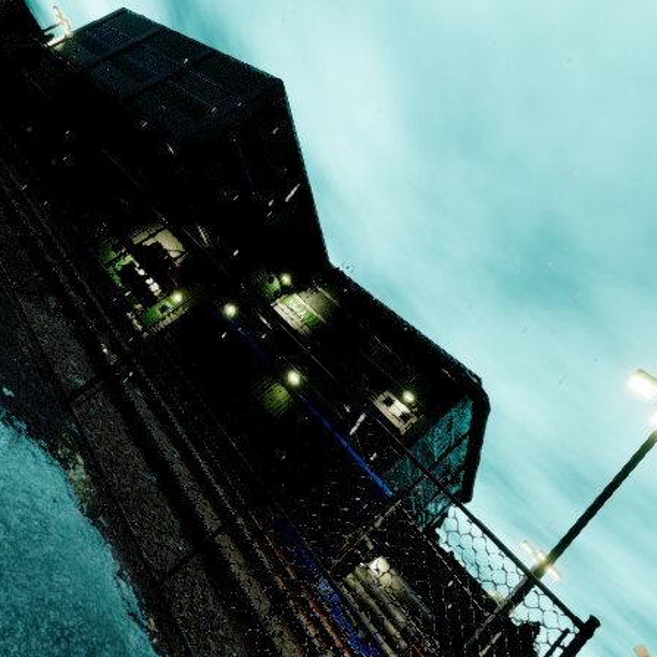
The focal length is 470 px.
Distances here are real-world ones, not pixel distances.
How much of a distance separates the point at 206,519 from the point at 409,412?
935 inches

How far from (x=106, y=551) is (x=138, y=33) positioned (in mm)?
44192

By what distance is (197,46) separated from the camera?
1300 inches

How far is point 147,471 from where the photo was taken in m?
5.22

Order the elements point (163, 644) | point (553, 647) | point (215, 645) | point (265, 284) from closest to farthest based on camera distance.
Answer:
1. point (553, 647)
2. point (163, 644)
3. point (215, 645)
4. point (265, 284)

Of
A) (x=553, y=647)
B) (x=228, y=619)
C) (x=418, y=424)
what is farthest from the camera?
(x=418, y=424)

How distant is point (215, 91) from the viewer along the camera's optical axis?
2872 cm

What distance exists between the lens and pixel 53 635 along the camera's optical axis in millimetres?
2430

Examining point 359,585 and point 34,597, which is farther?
point 359,585

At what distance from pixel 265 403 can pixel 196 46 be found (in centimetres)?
2659

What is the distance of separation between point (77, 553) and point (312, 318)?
34397 millimetres

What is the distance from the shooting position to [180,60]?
105 feet

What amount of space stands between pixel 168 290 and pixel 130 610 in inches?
708

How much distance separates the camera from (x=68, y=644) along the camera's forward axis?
8.06ft

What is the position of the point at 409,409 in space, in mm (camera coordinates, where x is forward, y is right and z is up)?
(31503, 5303, -5234)

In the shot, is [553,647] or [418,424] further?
[418,424]

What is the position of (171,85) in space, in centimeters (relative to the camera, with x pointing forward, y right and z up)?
(3004, -1038, 1604)

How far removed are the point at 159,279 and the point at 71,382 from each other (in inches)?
592

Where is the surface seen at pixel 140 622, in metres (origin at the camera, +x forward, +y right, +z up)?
(3.18, -1.24, -1.92)

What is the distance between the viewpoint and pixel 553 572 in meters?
28.0

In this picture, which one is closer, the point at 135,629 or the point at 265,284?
the point at 135,629

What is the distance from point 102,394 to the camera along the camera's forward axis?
226 inches

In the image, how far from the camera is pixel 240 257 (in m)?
33.5
